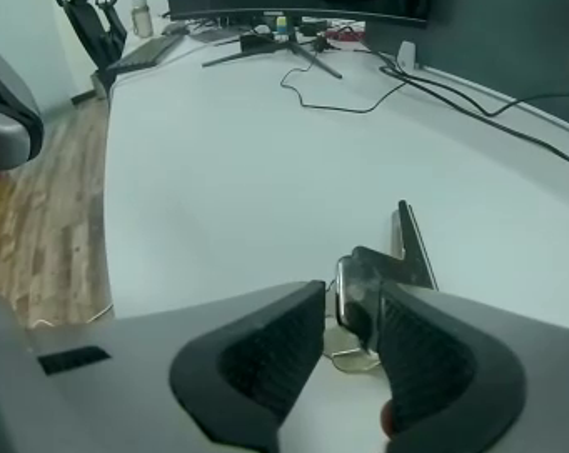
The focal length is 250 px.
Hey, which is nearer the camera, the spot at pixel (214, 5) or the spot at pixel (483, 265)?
the spot at pixel (483, 265)

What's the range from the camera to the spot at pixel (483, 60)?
Roughly 0.286 m from the viewpoint.

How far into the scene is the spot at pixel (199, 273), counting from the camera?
0.196 m or so.

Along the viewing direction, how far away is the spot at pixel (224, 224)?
The spot at pixel (224, 224) sits about 0.223 m away.

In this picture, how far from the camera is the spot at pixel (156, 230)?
About 0.228 m from the camera.

